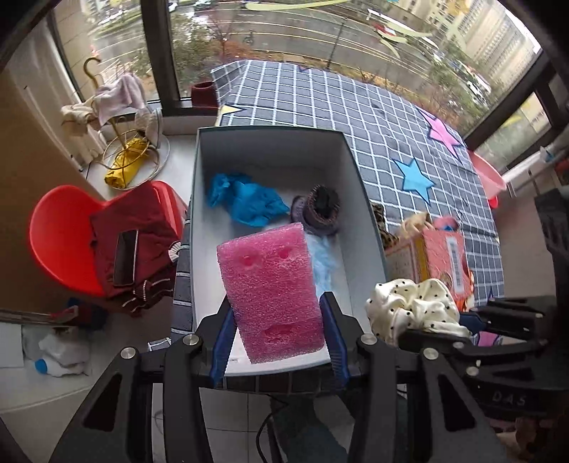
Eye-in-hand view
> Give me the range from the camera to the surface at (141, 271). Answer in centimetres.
Around 47.8 cm.
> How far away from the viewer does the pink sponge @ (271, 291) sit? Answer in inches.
Looks like 4.0 in.
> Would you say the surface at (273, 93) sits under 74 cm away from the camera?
Yep
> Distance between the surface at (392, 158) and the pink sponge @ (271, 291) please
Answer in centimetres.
They're about 46.0 cm apart.
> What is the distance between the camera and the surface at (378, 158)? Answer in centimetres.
The surface at (378, 158) sits about 40.5 cm away.
